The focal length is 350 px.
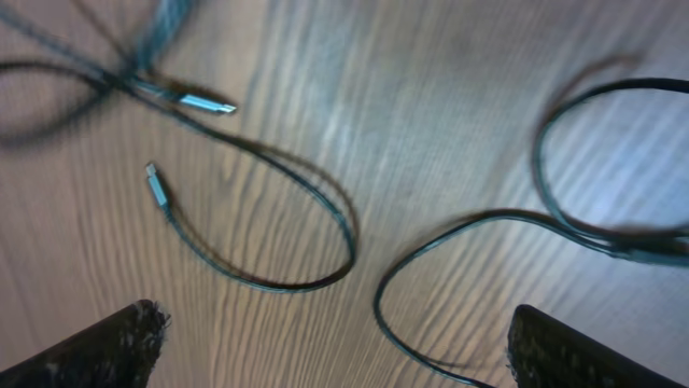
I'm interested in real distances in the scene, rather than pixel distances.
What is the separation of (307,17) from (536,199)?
6.24 inches

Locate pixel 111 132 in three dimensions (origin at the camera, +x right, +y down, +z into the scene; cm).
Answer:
(-15.3, -4.0, 23.0)

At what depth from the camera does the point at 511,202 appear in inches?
7.88

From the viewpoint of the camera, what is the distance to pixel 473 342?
0.852ft

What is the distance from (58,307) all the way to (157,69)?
0.30 m

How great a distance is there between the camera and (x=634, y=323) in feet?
0.74

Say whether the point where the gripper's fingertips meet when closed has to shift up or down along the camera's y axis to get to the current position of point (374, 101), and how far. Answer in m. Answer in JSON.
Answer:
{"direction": "up", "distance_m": 0.083}

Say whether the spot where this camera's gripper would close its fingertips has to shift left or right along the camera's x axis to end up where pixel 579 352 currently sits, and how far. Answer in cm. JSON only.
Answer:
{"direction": "right", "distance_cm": 4.8}

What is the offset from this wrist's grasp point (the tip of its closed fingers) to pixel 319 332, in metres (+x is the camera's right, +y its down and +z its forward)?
(-0.019, 0.081, 0.194)

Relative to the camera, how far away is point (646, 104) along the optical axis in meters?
0.16

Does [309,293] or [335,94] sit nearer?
[335,94]

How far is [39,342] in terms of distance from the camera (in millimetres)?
390

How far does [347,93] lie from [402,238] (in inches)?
3.89

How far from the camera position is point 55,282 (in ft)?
1.08

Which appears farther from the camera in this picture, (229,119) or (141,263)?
(141,263)

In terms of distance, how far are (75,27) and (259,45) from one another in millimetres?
112

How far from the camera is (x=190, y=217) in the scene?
0.833 feet

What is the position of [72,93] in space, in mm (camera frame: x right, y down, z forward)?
(-173, -63, 222)

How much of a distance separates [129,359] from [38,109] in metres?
0.24

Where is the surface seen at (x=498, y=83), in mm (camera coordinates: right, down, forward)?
(77, -53, 171)

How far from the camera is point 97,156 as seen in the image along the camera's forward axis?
0.798 feet

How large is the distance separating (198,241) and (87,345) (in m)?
0.21

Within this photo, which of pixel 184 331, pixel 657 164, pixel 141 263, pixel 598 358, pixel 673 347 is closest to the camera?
pixel 598 358

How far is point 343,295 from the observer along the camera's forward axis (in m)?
0.26

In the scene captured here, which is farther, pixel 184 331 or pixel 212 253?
pixel 184 331

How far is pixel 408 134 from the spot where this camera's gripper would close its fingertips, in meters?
0.12

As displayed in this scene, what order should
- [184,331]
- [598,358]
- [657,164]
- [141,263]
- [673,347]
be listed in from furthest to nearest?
1. [184,331]
2. [141,263]
3. [673,347]
4. [657,164]
5. [598,358]
